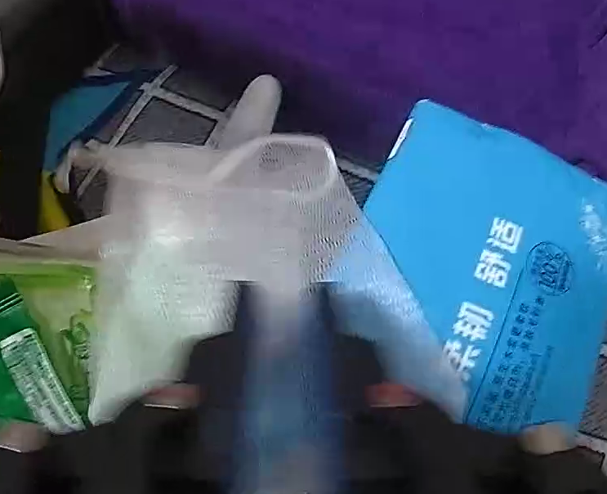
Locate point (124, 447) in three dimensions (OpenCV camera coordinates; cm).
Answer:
(-2.6, 3.1, 6.8)

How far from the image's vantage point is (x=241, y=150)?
16.8 cm

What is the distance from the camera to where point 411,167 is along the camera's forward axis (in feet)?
0.51

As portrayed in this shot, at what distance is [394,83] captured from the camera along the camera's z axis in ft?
0.77

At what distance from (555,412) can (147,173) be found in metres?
0.15

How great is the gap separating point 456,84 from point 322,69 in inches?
3.21

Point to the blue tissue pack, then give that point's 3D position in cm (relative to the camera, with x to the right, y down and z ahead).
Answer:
[510,267], at (5.9, 0.7, 13.6)

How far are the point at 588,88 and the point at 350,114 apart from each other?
12.9 centimetres

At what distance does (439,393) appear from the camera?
0.394 feet

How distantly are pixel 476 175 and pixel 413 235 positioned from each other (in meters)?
0.03

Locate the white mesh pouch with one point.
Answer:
(222, 218)

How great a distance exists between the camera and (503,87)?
236 millimetres

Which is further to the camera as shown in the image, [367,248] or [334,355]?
[367,248]

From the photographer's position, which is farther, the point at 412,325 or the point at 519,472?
the point at 412,325

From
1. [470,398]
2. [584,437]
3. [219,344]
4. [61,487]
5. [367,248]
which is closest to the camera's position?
[61,487]

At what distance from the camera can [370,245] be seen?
0.473 ft

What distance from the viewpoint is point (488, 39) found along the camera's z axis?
9.99 inches

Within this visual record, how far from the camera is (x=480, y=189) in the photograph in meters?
0.15

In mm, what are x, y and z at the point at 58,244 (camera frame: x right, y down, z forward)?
(-81, 1, 154)
